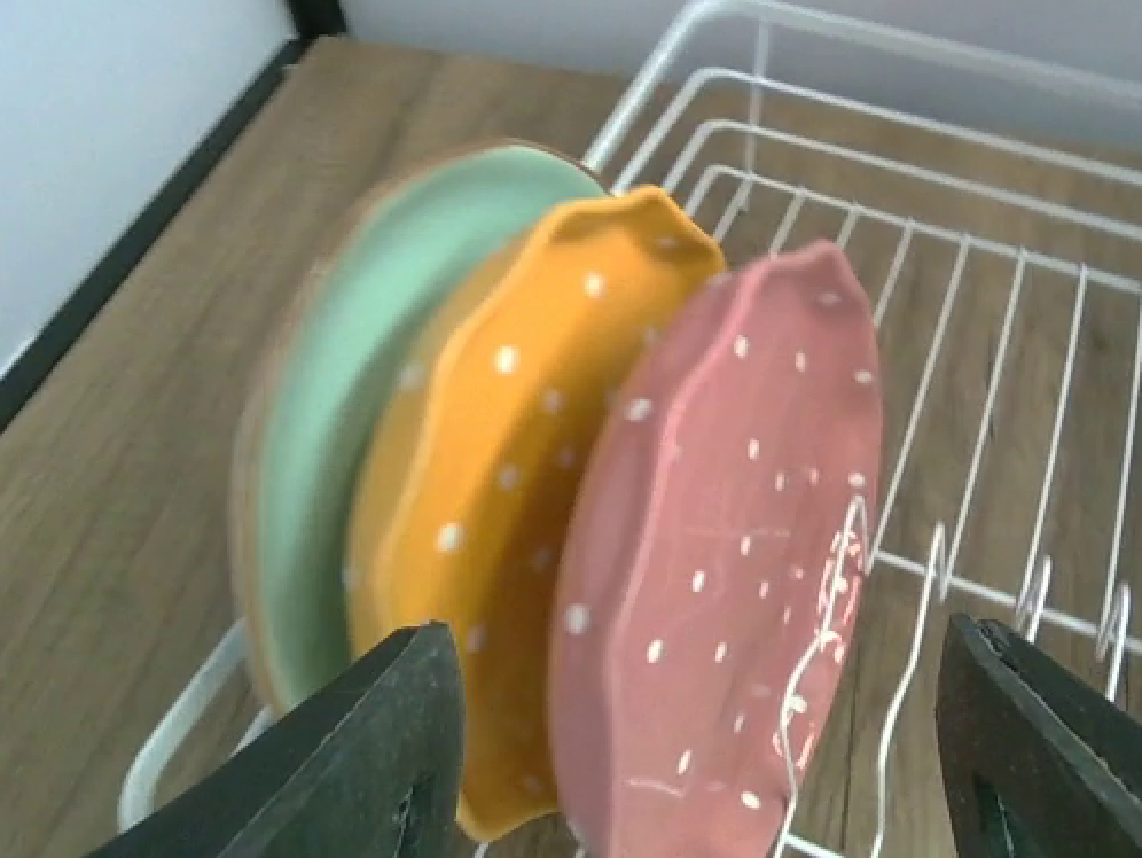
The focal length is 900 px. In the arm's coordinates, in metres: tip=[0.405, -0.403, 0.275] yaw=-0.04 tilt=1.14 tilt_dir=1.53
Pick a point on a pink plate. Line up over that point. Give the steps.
Pink plate: at (714, 556)
Where the gripper would land: below the picture
Offset right in the picture ≈ 0.004 m
Offset up in the picture ≈ 0.083 m
Picture right, in the arm's axes = (cos(yaw), sin(yaw)) = (cos(-0.04), sin(-0.04)) = (0.999, -0.040)
Picture up, in the arm's axes = (-sin(yaw), cos(yaw)) = (0.040, 0.999)
Move = offset right × picture right + offset up × picture up = 0.004 × (0.999, -0.040) + 0.083 × (0.040, 0.999) = (0.007, 0.083) m
Goal = tip + move = (0.405, -0.403) + (0.007, 0.083) = (0.412, -0.320) m
Distance to move = √(0.007² + 0.083²) = 0.083 m
Lined up already (within 0.02 m)? 0.083 ≥ 0.02, so no
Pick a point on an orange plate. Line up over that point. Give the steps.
Orange plate: at (514, 368)
Where the gripper would land: below the picture
Offset right in the picture ≈ -0.049 m
Offset up in the picture ≈ 0.117 m
Picture right, in the arm's axes = (cos(yaw), sin(yaw)) = (cos(-0.04), sin(-0.04)) = (0.999, -0.040)
Picture up, in the arm's axes = (-sin(yaw), cos(yaw)) = (0.040, 0.999)
Move = offset right × picture right + offset up × picture up = -0.049 × (0.999, -0.040) + 0.117 × (0.040, 0.999) = (-0.044, 0.119) m
Goal = tip + move = (0.405, -0.403) + (-0.044, 0.119) = (0.361, -0.284) m
Distance to move = √((-0.044)² + 0.119²) = 0.127 m
Lined up already (within 0.02 m)? 0.127 ≥ 0.02, so no
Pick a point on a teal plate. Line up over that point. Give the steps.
Teal plate: at (434, 223)
Where the gripper would land: below the picture
Offset right in the picture ≈ -0.070 m
Offset up in the picture ≈ 0.145 m
Picture right, in the arm's axes = (cos(yaw), sin(yaw)) = (cos(-0.04), sin(-0.04)) = (0.999, -0.040)
Picture up, in the arm's axes = (-sin(yaw), cos(yaw)) = (0.040, 0.999)
Move = offset right × picture right + offset up × picture up = -0.070 × (0.999, -0.040) + 0.145 × (0.040, 0.999) = (-0.064, 0.148) m
Goal = tip + move = (0.405, -0.403) + (-0.064, 0.148) = (0.341, -0.255) m
Distance to move = √((-0.064)² + 0.148²) = 0.161 m
Lined up already (within 0.02 m)? 0.161 ≥ 0.02, so no
